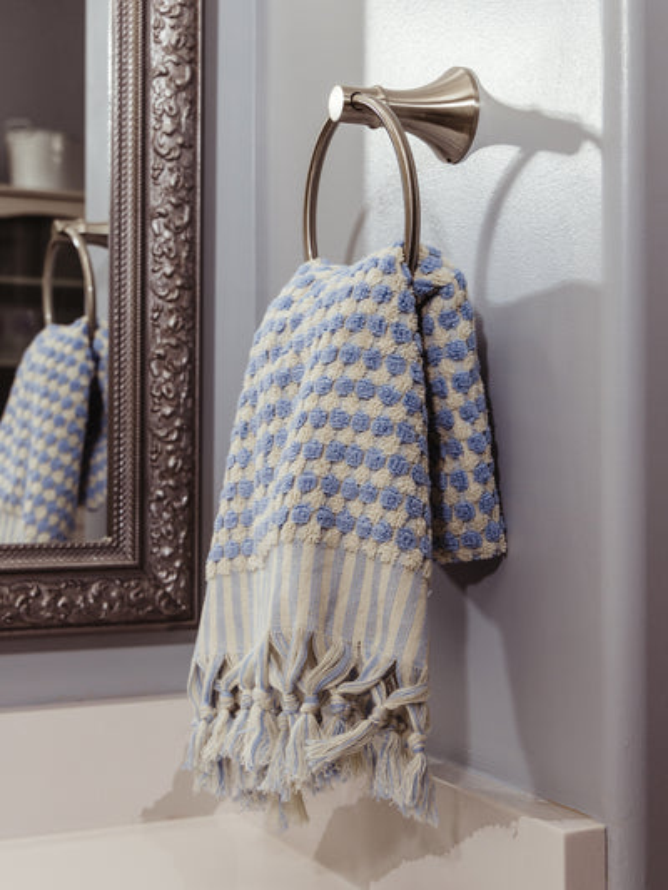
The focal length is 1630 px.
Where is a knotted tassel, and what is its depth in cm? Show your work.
Pixel: (311, 708)
Endpoints: (291, 778), (338, 642)
Size in pixels = √((338 − 291)² + (778 − 642)²) = 144 px
True size ≈ 10.7 cm
Distance from the camera = focal length × true size ÷ size in pixels = 1630 × 10.7 ÷ 144 = 121.1 cm
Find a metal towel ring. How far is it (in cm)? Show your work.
Pixel: (403, 169)
Endpoints: (366, 94), (411, 271)
Size in pixels = √((411 − 366)² + (271 − 94)²) = 183 px
True size ≈ 14.0 cm
Distance from the camera = focal length × true size ÷ size in pixels = 1630 × 14.0 ÷ 183 = 124.7 cm
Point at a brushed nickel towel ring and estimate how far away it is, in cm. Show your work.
Pixel: (399, 117)
Endpoints: (304, 216), (475, 75)
Size in pixels = √((475 − 304)² + (216 − 75)²) = 222 px
True size ≈ 18.0 cm
Distance from the camera = focal length × true size ÷ size in pixels = 1630 × 18.0 ÷ 222 = 132.2 cm
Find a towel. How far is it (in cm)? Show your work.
Pixel: (341, 536)
Endpoints: (286, 817), (396, 246)
Size in pixels = √((396 − 286)² + (817 − 246)²) = 581 px
True size ≈ 44.1 cm
Distance from the camera = focal length × true size ÷ size in pixels = 1630 × 44.1 ÷ 581 = 123.7 cm
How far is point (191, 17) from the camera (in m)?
1.68
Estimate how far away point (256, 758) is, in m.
1.22
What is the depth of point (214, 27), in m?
1.71
